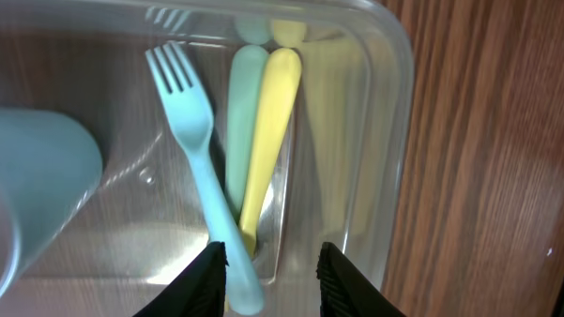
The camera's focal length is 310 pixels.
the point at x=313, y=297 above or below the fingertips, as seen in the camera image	below
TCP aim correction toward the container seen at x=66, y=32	left by 10.4 cm; up by 5.8 cm
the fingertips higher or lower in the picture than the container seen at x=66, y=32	lower
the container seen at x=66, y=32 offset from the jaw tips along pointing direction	9.1 cm
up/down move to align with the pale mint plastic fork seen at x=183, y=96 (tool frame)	up by 2.8 cm
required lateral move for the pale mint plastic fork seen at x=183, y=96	left
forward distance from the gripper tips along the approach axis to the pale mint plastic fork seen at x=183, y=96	8.2 cm
